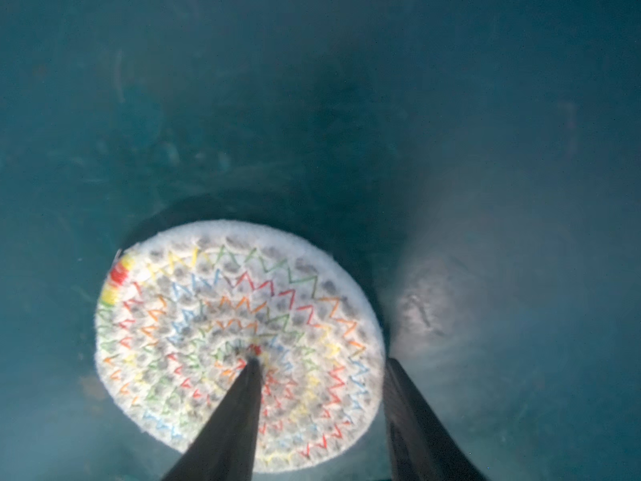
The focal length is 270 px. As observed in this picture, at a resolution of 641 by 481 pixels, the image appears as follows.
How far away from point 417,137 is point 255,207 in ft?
0.16

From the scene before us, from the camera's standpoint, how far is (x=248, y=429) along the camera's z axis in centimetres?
8.3

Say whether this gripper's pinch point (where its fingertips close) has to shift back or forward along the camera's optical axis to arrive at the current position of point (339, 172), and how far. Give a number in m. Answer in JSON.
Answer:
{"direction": "back", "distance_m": 0.022}

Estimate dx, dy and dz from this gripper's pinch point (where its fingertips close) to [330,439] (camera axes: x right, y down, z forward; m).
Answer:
(0.006, 0.024, 0.006)

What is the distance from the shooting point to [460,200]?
0.08 metres

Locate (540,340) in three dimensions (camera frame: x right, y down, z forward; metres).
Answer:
(0.073, 0.031, 0.093)

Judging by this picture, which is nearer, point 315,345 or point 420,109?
point 420,109

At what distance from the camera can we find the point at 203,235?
78 mm

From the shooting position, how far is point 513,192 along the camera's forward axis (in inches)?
2.94

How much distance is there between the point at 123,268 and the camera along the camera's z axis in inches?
3.31

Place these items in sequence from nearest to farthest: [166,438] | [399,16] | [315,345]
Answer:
[399,16]
[315,345]
[166,438]

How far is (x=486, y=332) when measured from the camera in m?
0.09

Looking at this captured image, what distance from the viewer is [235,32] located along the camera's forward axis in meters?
0.06

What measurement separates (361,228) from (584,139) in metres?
0.06

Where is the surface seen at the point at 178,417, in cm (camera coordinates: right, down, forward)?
(-5.4, 6.2, 10.5)

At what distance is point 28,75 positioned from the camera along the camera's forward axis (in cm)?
7.1

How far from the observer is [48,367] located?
116 millimetres

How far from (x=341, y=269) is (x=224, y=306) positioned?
0.04m

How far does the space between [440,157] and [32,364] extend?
0.575 feet

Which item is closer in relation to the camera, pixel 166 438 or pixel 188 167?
pixel 188 167

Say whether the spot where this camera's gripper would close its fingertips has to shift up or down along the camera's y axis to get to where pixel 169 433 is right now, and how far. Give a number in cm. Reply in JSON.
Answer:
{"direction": "down", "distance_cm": 2.5}

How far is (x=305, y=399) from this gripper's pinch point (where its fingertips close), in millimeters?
8

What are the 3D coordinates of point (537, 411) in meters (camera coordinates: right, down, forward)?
(0.081, 0.059, 0.106)

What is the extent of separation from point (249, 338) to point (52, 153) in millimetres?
80

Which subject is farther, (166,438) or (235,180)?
(166,438)

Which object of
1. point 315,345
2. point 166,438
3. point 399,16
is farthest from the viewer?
point 166,438

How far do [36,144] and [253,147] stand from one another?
2.65 inches
